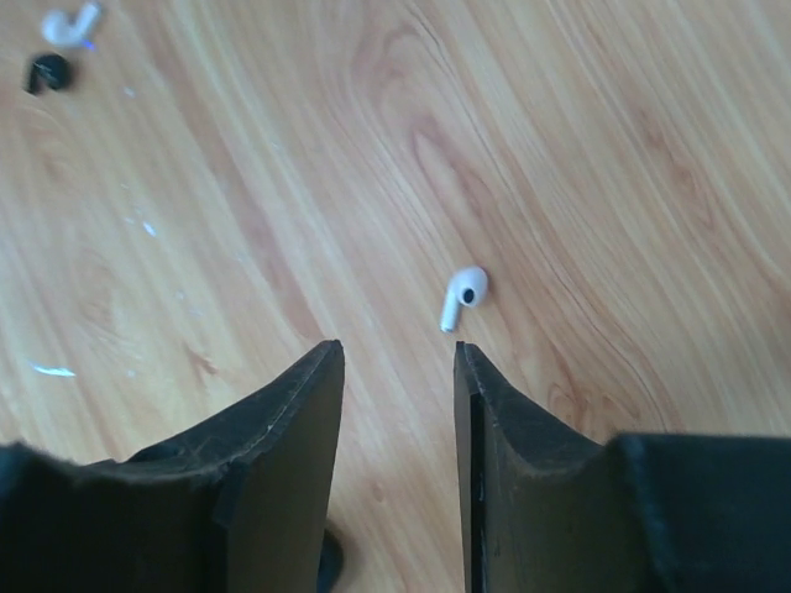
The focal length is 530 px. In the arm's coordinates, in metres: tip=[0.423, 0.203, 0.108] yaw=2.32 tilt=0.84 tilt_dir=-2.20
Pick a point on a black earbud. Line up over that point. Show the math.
Black earbud: pixel (52, 68)
Where the gripper would land: (441, 322)
Offset right in the picture ≈ -0.201 m
Offset up in the picture ≈ 0.127 m
Picture right, in the arm's axes = (cos(yaw), sin(yaw)) = (cos(2.32), sin(2.32)) = (-0.681, 0.732)
Picture up, in the arm's axes = (-sin(yaw), cos(yaw)) = (-0.732, -0.681)
Move = offset right × picture right + offset up × picture up = -0.201 × (-0.681, 0.732) + 0.127 × (-0.732, -0.681) = (0.044, -0.234) m
Target = tip + move = (0.423, 0.203) + (0.044, -0.234) = (0.467, -0.031) m
Length of the move = √(0.044² + (-0.234)²) = 0.238 m
Lined up to begin with (within 0.02 m)? 0.238 ≥ 0.02, so no
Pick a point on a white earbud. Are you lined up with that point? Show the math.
White earbud: pixel (466, 289)
Where the gripper would land: (441, 322)
Offset right in the picture ≈ 0.012 m
Offset up in the picture ≈ 0.014 m
Picture right, in the arm's axes = (cos(yaw), sin(yaw)) = (cos(2.32), sin(2.32)) = (-0.681, 0.732)
Picture up, in the arm's axes = (-sin(yaw), cos(yaw)) = (-0.732, -0.681)
Move = offset right × picture right + offset up × picture up = 0.012 × (-0.681, 0.732) + 0.014 × (-0.732, -0.681) = (-0.018, -0.001) m
Target = tip + move = (0.423, 0.203) + (-0.018, -0.001) = (0.405, 0.202) m
Length of the move = √((-0.018)² + (-0.001)²) = 0.018 m
Lined up (within 0.02 m)? 0.018 < 0.02, so yes
